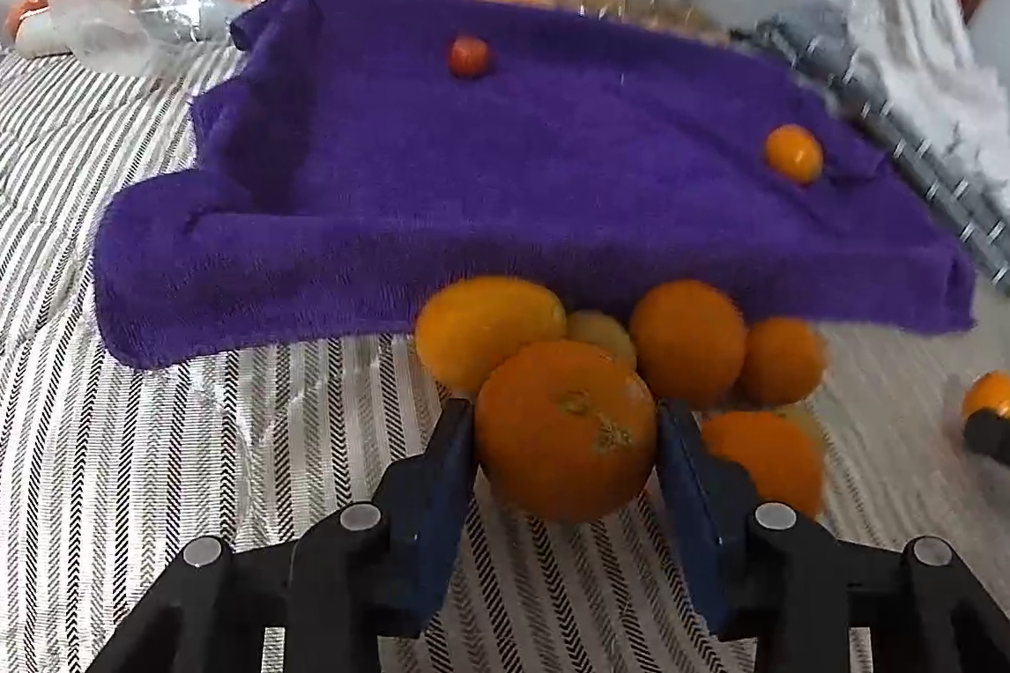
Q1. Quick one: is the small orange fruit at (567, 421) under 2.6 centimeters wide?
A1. Nope.

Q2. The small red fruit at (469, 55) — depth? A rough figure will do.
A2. About 26 centimeters.

